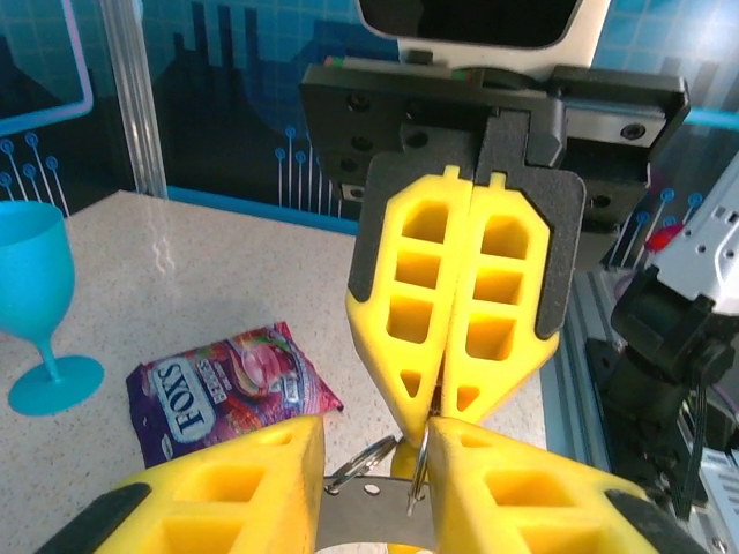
The fingertips would draw even with the snack packet after a forward move of 9.5 in.
